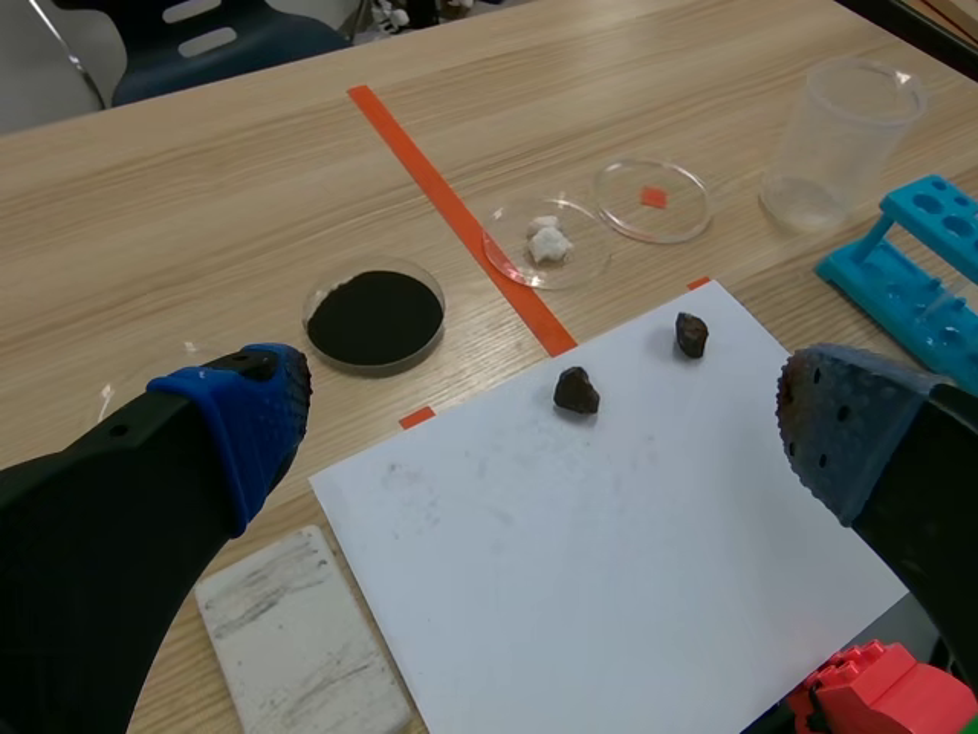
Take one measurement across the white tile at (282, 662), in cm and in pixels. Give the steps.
True span ≈ 6.4 cm
Endpoints: (228, 688), (370, 622)
Span in pixels = √((370 - 228)² + (688 - 622)²) = 157 px
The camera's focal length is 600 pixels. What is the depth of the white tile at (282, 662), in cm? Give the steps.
Distance from the camera = focal length × true span / span in pixels = 600 × 6.4 / 157 = 24.5 cm
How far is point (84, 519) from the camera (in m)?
0.066
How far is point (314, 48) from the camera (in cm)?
111.2
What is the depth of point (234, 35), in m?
1.079
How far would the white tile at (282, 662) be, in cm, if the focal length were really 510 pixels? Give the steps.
Distance from the camera = focal length × true span / span in pixels = 510 × 6.4 / 157 = 20.8 cm
